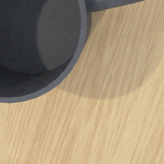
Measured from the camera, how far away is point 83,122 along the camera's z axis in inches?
11.94

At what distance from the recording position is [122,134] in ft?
0.996

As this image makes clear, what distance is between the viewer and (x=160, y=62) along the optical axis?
0.292 metres

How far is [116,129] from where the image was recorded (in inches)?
11.93
